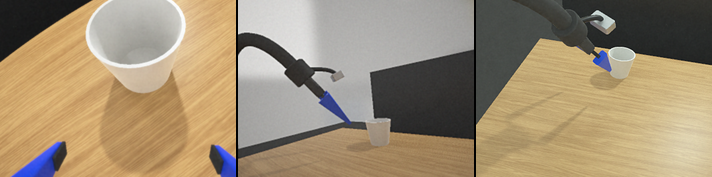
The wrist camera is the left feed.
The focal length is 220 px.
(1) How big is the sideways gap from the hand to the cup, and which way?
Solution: 0.2 centimeters to the left.
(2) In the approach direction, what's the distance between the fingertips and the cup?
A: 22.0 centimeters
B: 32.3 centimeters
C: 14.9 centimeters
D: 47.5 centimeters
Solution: C
